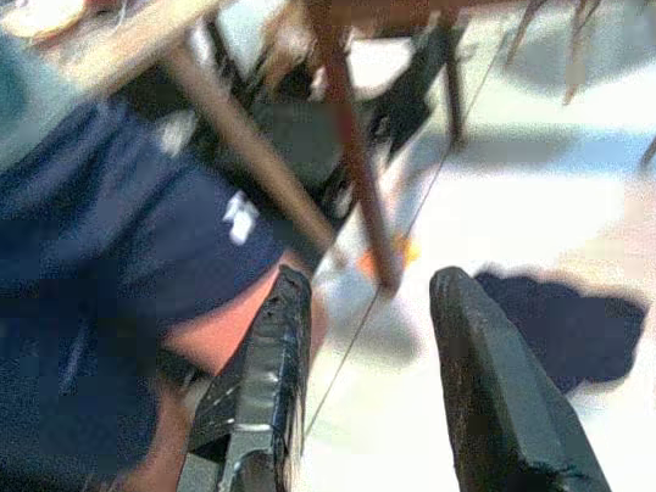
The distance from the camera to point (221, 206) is 38.8 centimeters.
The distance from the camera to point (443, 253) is 111.8 centimeters.
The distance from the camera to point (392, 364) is 96.8 centimeters.
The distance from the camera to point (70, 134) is 30.7 centimeters.
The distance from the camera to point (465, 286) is 8.9 centimeters.
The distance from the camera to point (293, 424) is 7.0 centimeters.
